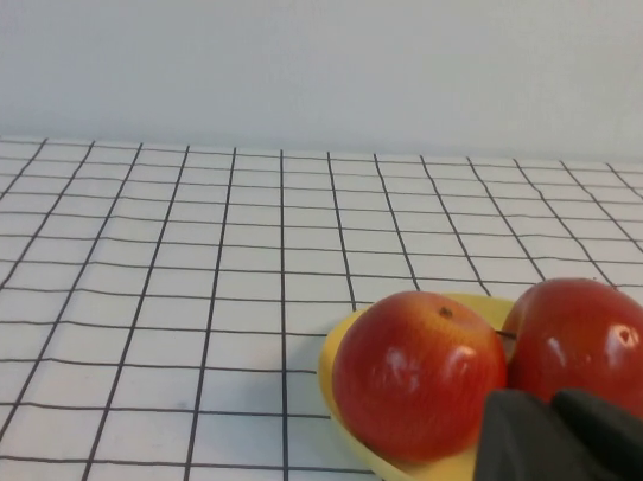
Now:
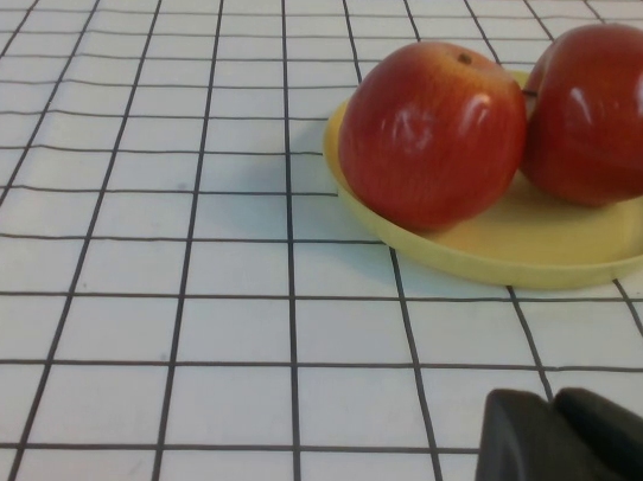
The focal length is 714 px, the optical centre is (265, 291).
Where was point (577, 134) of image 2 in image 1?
[553, 382]
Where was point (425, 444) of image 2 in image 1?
out of view
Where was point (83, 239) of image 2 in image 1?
[85, 463]
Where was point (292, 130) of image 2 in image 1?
[289, 346]
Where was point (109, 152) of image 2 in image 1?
[115, 366]
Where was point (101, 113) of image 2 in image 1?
[110, 323]
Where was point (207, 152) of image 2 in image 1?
[207, 367]
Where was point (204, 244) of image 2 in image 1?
[202, 470]
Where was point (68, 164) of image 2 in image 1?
[75, 378]
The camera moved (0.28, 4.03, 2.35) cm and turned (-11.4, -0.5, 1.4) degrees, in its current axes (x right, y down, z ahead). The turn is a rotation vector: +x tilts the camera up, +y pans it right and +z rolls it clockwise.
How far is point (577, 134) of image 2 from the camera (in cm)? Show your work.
In image 1: (553, 382)
Lens distortion: small
Corrected for the turn = (553, 382) rotated by (11.4, 0.5, -1.4) degrees = (559, 232)
Disparity in y = 232 - 134 = 98 px
Pixels from centre = 232 - 291 = -59 px
Depth = (focal length * move down - pixels from centre * move ahead) / disparity = (714 * 4.03 - (-59) * 2.35) / 98 = (2877.42 - (-138.65)) / 98 = 3016.07 / 98 = 30.8 cm
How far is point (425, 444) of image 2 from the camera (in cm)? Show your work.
In image 1: out of view, so can't triangulate
Estimated depth ~ 25.7 cm
